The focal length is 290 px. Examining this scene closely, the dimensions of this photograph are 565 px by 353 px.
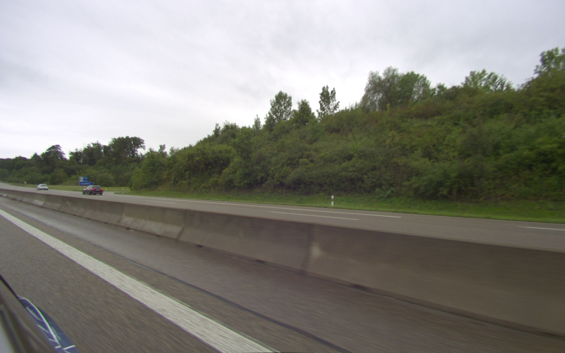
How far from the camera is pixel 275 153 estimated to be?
39.6 meters

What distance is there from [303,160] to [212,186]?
17742 mm

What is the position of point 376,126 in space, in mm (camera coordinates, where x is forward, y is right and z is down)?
(36983, 12436, -6061)

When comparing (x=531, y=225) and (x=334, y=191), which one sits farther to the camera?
(x=334, y=191)

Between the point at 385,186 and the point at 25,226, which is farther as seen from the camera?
the point at 385,186

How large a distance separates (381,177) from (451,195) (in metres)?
6.45

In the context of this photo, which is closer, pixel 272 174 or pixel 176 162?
pixel 272 174

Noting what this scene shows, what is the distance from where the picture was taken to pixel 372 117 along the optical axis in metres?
43.0

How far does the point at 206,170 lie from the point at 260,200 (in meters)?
18.8

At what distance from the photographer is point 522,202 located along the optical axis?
19725 mm

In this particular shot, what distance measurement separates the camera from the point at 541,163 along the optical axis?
2006cm

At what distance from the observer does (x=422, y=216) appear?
18.4 metres

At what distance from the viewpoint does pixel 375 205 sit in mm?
25528

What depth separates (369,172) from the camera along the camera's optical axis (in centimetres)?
2852

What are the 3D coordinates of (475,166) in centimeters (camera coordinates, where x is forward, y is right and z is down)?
(2113, 1419, -59)

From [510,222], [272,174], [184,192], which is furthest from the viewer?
[184,192]

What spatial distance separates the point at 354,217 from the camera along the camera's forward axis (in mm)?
16262

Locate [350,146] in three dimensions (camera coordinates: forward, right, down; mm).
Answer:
(31944, 7936, -3050)

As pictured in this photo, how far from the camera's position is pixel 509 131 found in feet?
74.7

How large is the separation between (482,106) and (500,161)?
13.7 metres

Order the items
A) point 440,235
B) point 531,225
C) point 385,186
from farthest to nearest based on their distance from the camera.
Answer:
1. point 385,186
2. point 531,225
3. point 440,235

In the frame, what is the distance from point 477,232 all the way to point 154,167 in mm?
61949

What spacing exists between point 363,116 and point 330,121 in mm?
5131
